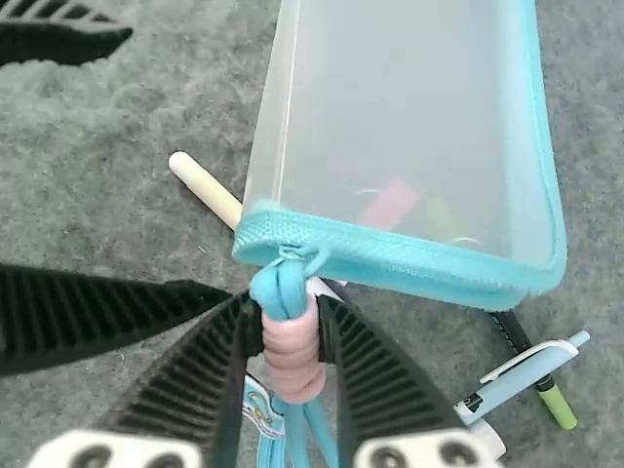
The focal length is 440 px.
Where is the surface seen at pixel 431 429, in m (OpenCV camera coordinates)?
(0.021, 0.036, 0.082)

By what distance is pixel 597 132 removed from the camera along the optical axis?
258 millimetres

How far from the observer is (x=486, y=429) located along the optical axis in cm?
22.0

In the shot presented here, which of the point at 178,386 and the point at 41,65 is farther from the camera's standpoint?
the point at 41,65

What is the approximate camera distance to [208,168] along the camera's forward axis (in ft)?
0.737

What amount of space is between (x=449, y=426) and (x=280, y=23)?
219 millimetres

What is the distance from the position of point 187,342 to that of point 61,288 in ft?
0.110

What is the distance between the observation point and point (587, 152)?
0.255m

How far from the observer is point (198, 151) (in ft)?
0.737

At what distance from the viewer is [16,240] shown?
0.692 feet

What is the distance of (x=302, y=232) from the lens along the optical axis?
0.458 ft

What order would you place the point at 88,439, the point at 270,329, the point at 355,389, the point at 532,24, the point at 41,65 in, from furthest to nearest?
1. the point at 532,24
2. the point at 41,65
3. the point at 270,329
4. the point at 355,389
5. the point at 88,439

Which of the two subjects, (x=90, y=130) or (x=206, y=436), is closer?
(x=206, y=436)

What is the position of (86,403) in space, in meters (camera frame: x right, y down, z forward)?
(-0.111, 0.080, 0.209)

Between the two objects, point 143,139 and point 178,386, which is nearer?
point 178,386

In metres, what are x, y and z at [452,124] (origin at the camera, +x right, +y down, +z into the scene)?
(0.067, -0.056, 0.226)

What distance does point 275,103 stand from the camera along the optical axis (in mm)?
224

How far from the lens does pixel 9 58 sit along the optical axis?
0.370ft

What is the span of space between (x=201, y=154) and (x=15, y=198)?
0.297 feet

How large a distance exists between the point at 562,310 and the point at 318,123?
16.8cm

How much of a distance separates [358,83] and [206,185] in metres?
0.091

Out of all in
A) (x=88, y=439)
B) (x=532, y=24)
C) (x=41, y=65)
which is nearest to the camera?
(x=88, y=439)

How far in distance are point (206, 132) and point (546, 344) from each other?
206 mm
